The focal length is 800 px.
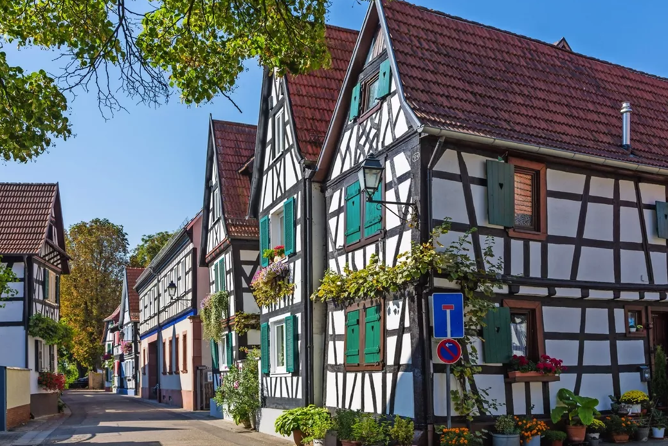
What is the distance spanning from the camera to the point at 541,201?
14.6 metres

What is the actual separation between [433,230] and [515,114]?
348 cm

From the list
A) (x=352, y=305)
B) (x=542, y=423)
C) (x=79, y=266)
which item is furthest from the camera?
(x=79, y=266)

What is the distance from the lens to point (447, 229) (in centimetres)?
1327

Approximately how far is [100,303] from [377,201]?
169 feet

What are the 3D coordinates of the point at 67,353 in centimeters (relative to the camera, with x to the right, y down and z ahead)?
(-2015, 983, 6061)

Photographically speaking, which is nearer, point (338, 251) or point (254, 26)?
point (254, 26)

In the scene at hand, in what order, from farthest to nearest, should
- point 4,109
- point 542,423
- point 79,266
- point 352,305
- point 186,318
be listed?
point 79,266, point 186,318, point 352,305, point 542,423, point 4,109

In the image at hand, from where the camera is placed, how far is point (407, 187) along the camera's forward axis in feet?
45.6

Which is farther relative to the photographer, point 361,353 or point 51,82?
point 361,353

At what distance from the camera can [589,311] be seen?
1488cm

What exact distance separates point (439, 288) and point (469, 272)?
0.56m

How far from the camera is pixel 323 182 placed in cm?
1781

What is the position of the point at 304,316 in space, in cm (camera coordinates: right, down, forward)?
(-64, 204, 1745)

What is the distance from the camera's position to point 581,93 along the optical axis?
17217mm

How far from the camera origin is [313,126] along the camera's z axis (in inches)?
745

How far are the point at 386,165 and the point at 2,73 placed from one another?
7312 millimetres

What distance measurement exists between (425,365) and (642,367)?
192 inches

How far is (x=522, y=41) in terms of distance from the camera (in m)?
17.8

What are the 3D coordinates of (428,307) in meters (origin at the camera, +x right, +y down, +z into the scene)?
(1.54, 1.39, 13.20)

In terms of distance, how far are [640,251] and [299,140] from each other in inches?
301

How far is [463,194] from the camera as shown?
545 inches

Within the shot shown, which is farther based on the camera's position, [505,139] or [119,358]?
[119,358]
